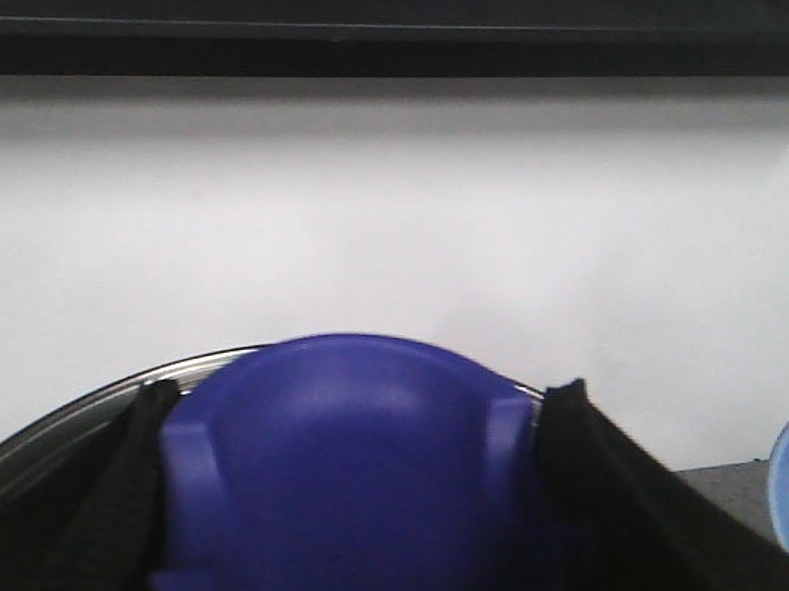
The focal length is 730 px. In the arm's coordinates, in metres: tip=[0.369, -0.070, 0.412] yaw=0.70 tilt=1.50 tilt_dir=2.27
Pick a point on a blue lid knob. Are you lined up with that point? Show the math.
Blue lid knob: at (350, 496)
Where the gripper would land if it went straight down: (364, 435)
Gap right in the picture ~ -0.002 m
Gap up in the picture ~ -0.010 m
Picture right, in the arm's axes = (cos(yaw), sin(yaw)) = (cos(0.70), sin(0.70)) = (0.765, 0.644)
Picture up, in the arm's axes = (-sin(yaw), cos(yaw)) = (-0.644, 0.765)
Move = gap right * picture right + gap up * picture up = -0.002 * (0.765, 0.644) + (-0.010) * (-0.644, 0.765) = (0.005, -0.009) m
Goal = tip + move = (0.369, -0.070) + (0.005, -0.009) = (0.374, -0.079) m
Length of the move = sqrt(0.005**2 + (-0.009)**2) = 0.010 m
Lined up (within 0.02 m)? 0.010 < 0.02, so yes
